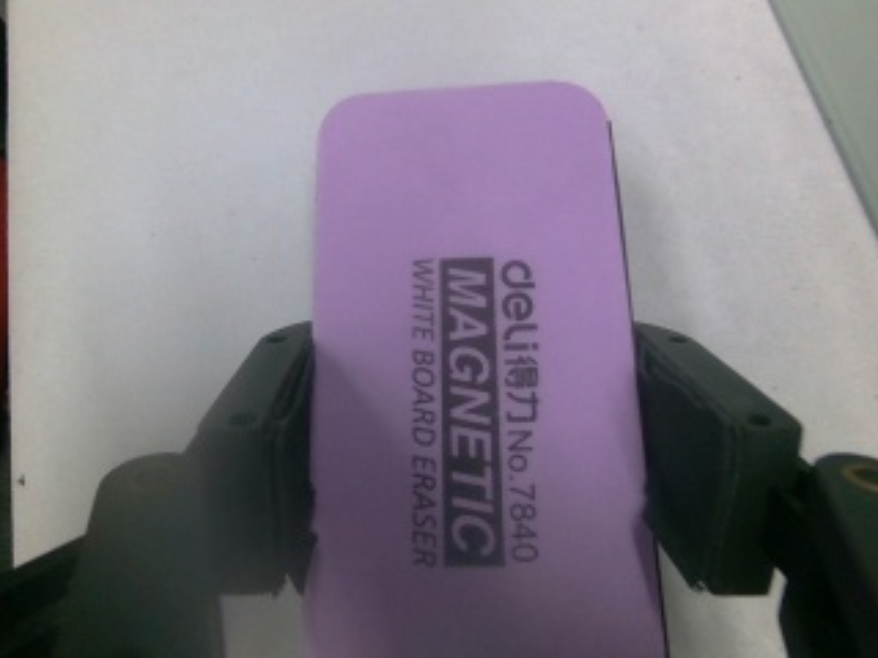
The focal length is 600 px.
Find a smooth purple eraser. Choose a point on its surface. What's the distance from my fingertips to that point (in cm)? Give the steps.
Where the fingertips would meet: pixel (463, 363), depth ≈ 11.2 cm
Smooth purple eraser: pixel (484, 560), depth ≈ 7.9 cm
Ahead = object depth − fingertip depth = 7.9 − 11.2 = -3.3 cm
Right of the fingertips ≈ 0.0 cm
Down from the fingertips ≈ 2.4 cm
Straight-line distance = √(ahead² + right² + down²) = √((-3.3)² + 0.0² + 2.4²) = 4.1 cm
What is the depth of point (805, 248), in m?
0.12
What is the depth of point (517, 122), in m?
0.09
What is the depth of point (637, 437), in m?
0.08
